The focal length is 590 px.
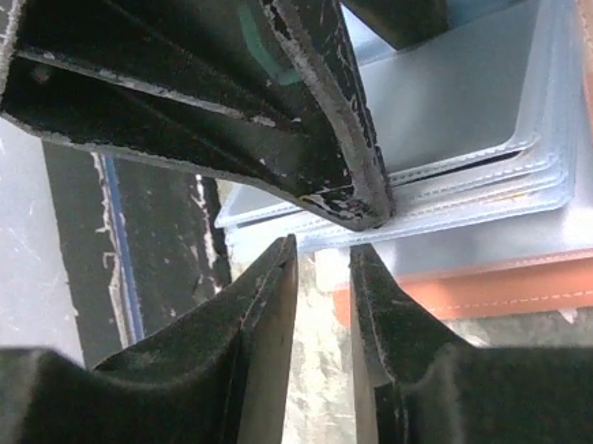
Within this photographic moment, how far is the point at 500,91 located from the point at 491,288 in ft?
0.236

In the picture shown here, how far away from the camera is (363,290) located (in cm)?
10.6

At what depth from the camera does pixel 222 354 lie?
7.8 centimetres

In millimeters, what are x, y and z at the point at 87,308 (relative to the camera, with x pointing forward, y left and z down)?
(319, 107, 44)

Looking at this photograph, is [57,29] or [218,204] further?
[218,204]

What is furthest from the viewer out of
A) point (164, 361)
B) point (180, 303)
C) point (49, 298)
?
point (49, 298)

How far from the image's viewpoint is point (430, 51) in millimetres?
148

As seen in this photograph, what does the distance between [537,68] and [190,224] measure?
6.81 inches

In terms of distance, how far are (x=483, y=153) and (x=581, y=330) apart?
7.5 centimetres

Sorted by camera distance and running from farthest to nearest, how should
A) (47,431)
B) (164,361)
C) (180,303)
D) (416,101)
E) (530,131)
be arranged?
(180,303) → (416,101) → (530,131) → (164,361) → (47,431)

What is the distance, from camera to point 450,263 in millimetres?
173

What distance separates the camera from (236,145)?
122 mm

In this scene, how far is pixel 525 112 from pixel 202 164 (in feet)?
0.214

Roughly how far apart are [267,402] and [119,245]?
0.207m

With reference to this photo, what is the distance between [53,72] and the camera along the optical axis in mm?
109

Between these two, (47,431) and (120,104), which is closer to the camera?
(47,431)

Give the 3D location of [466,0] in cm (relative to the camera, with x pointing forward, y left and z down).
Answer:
(14.8, -4.5, -5.8)

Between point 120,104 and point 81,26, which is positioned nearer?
point 81,26

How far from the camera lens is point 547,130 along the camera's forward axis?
0.360 ft

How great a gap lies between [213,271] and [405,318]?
0.558ft

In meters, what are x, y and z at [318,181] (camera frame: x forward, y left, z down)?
(0.125, -0.005, -0.009)

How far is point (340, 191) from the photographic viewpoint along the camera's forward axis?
12.5 cm

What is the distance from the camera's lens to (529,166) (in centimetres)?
10.9
